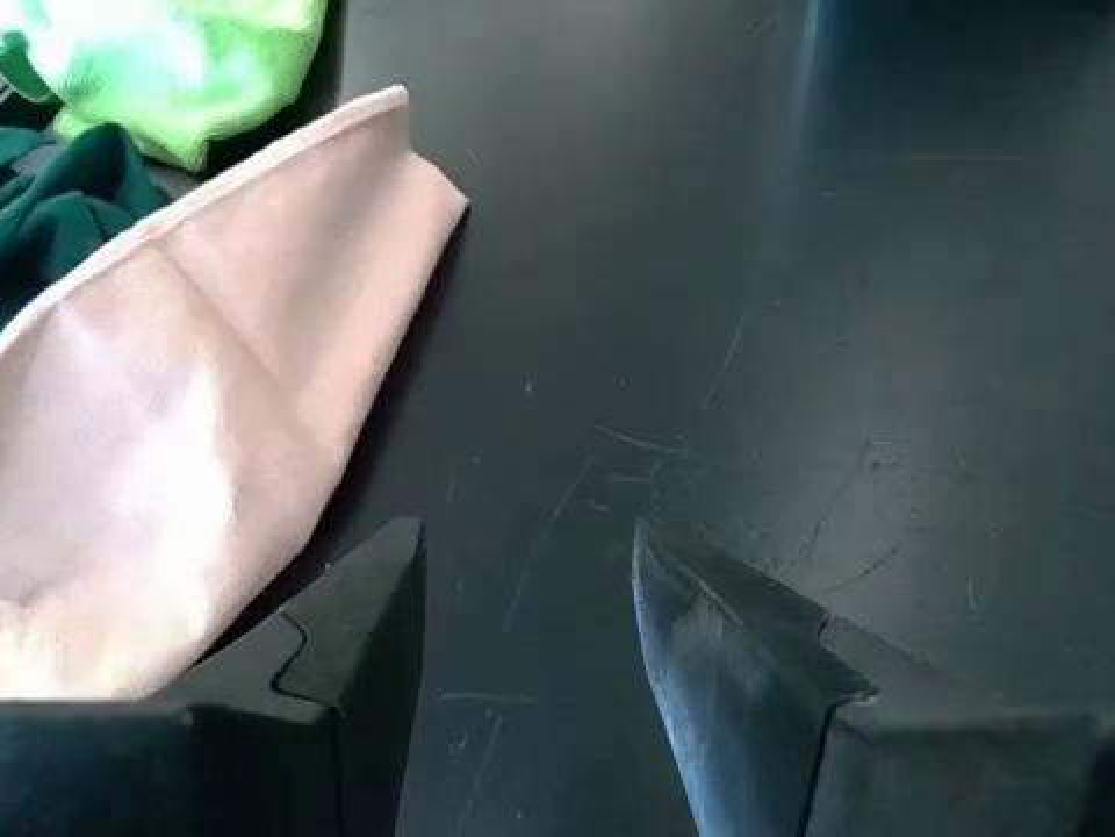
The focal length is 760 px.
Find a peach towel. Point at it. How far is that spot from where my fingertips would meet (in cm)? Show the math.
Where the fingertips would meet: at (539, 557), depth ≈ 11.0 cm
Peach towel: at (163, 442), depth ≈ 22.1 cm
Forward = object depth − fingertip depth = 22.1 − 11.0 = 11.1 cm
Right of the fingertips ≈ -10.0 cm
Down from the fingertips ≈ -1.4 cm
Distance = √(forward² + right² + down²) = √(11.1² + (-10.0)² + (-1.4)²) = 15.0 cm
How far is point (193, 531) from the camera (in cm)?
21.7
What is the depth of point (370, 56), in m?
0.373
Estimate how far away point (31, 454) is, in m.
0.220
